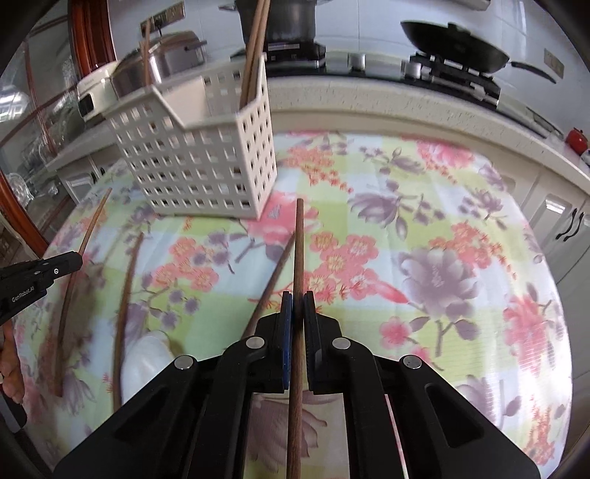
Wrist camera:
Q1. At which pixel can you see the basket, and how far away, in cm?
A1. 199,162, 17 centimetres

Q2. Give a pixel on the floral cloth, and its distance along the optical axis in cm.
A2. 443,258, 18 centimetres

